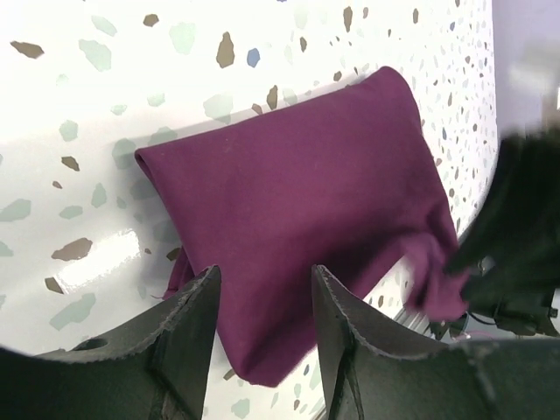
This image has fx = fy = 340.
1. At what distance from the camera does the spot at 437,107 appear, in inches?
19.1 in
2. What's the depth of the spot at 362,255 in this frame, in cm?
29.8 cm
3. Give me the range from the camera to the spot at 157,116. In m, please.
0.221 m
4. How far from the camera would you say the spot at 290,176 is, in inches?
9.7 in
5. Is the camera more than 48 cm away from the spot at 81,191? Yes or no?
no
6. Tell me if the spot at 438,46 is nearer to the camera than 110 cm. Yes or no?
yes
